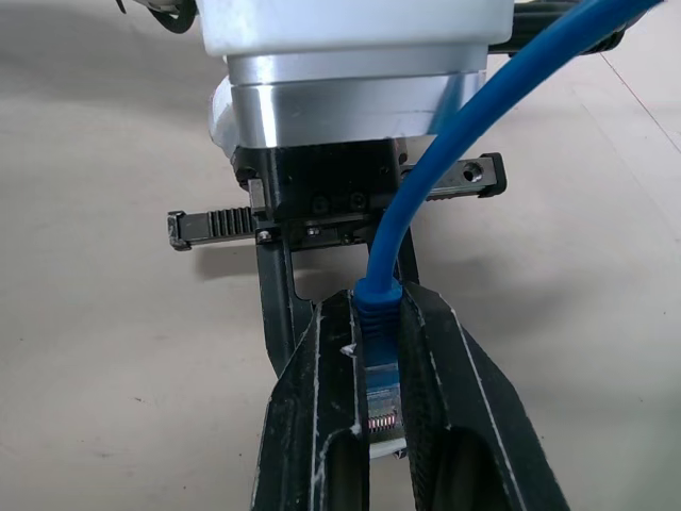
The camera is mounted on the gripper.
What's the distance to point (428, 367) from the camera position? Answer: Approx. 2.6 in
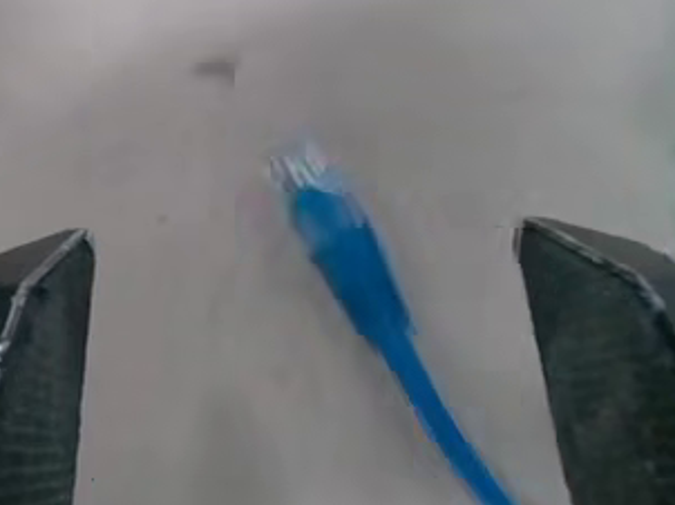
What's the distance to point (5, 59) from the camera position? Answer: Approx. 6.7 in
